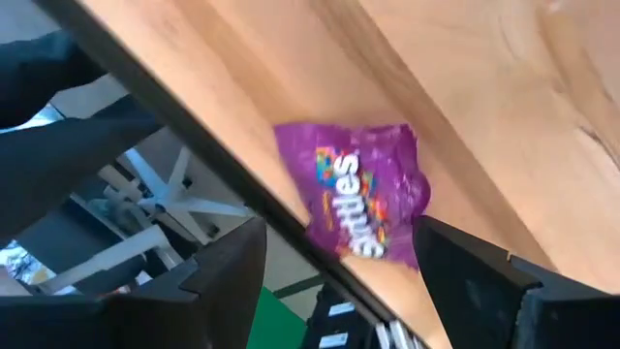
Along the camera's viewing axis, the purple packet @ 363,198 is 13.7 centimeters out.
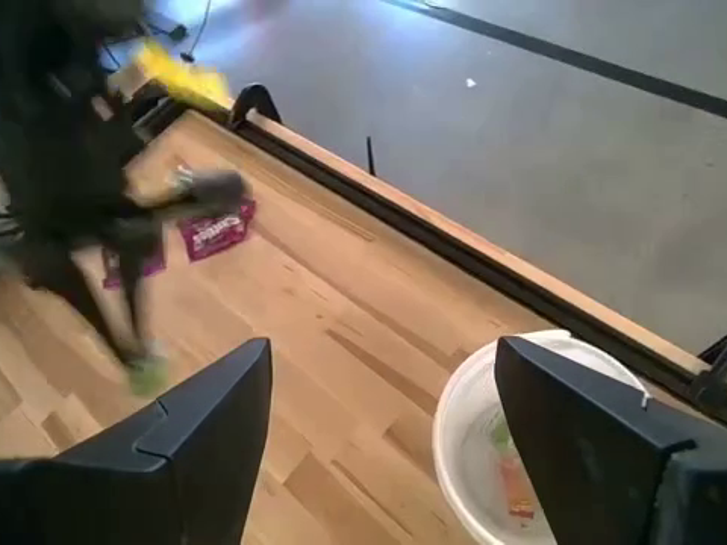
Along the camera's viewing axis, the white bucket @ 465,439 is 39.1 centimeters out.
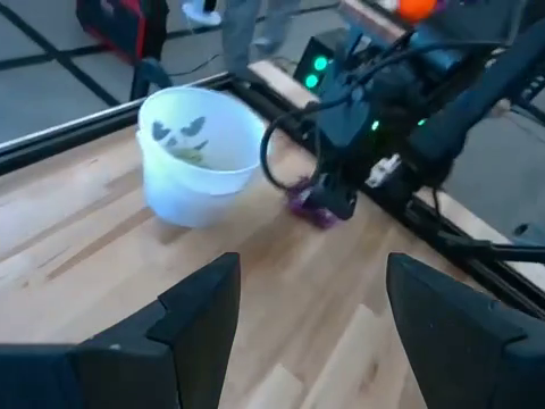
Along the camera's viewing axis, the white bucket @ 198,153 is 50.0 centimeters out.
